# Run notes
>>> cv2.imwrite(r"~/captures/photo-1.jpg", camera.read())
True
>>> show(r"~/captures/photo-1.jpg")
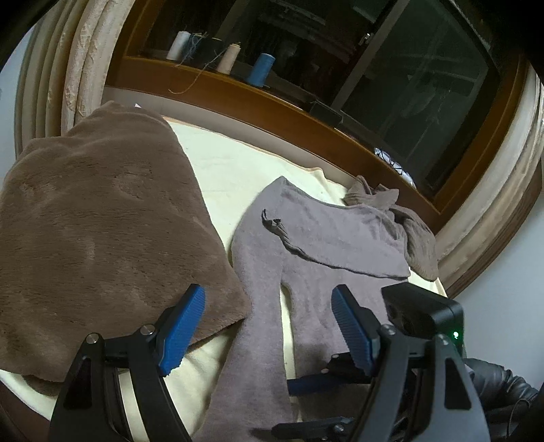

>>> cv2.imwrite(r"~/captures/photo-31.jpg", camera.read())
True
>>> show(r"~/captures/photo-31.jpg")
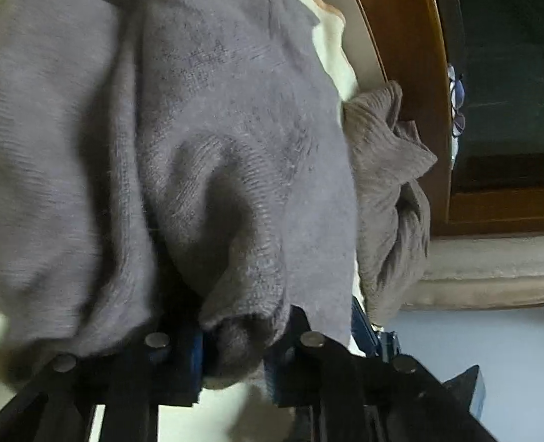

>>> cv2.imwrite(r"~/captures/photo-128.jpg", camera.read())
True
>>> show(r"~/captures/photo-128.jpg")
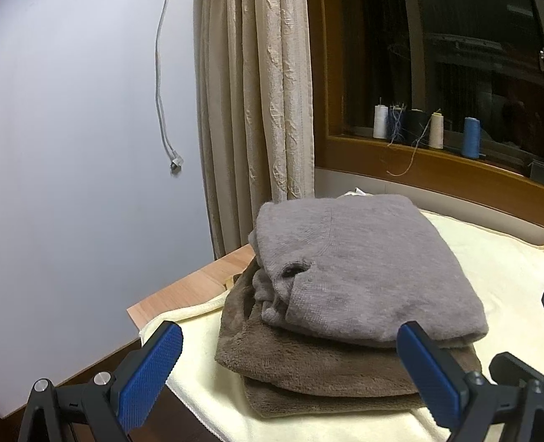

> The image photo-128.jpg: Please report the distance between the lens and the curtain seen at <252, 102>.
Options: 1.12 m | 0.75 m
0.75 m
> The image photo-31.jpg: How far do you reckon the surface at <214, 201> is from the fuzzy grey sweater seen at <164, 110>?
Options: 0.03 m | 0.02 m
0.03 m
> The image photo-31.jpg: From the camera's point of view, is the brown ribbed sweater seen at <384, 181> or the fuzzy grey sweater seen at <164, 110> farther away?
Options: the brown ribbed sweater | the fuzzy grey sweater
the brown ribbed sweater
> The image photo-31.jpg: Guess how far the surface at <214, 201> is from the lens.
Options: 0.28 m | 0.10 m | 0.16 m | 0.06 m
0.10 m
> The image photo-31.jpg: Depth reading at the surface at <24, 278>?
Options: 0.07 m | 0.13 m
0.07 m
